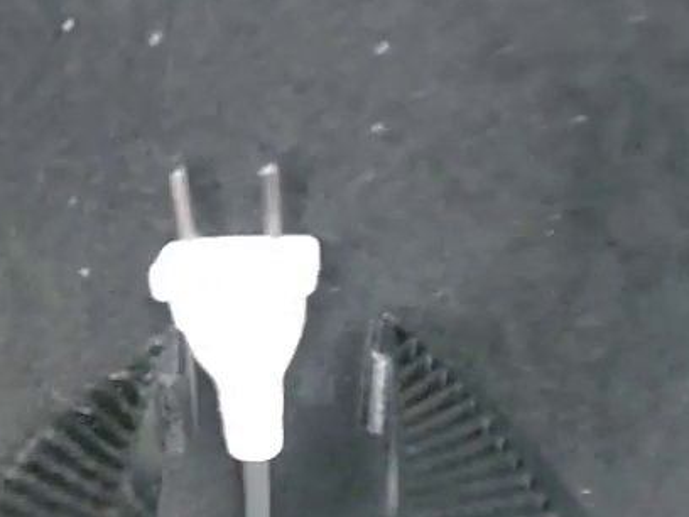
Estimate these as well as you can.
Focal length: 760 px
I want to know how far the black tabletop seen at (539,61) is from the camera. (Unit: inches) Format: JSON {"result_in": 4.6}
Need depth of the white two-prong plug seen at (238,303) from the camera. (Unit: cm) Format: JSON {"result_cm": 10.9}
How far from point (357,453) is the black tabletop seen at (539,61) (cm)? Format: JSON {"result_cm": 7.2}
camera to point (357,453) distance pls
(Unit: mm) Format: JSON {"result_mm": 138}
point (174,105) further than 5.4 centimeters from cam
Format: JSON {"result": true}
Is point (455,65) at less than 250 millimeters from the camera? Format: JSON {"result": true}
